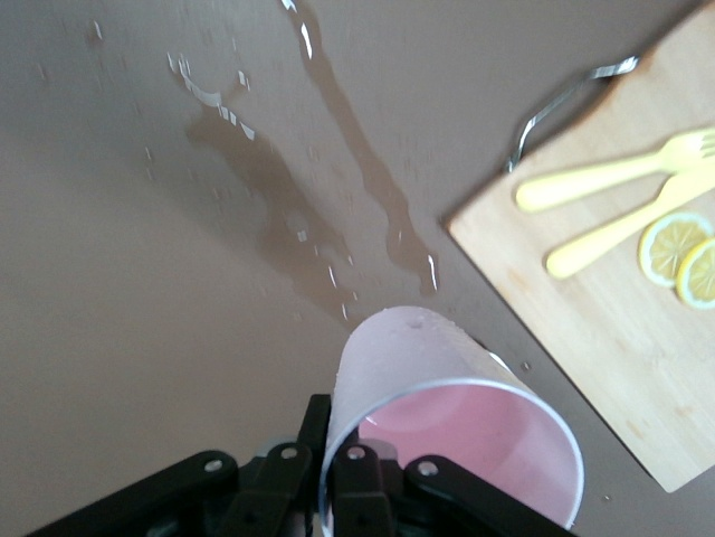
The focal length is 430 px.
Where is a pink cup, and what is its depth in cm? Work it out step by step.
Position in the image: (418, 388)
Edge pixels: (330, 421), (557, 415)
Size in the image = √((557 − 330)² + (421 − 415)²) = 227 px
Real size ≈ 6.7 cm
Depth = focal length × real size ÷ size in the image = 430 × 6.7 ÷ 227 = 12.7 cm
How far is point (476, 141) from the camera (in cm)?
32.1
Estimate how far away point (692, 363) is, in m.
0.359
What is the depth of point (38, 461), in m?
0.386
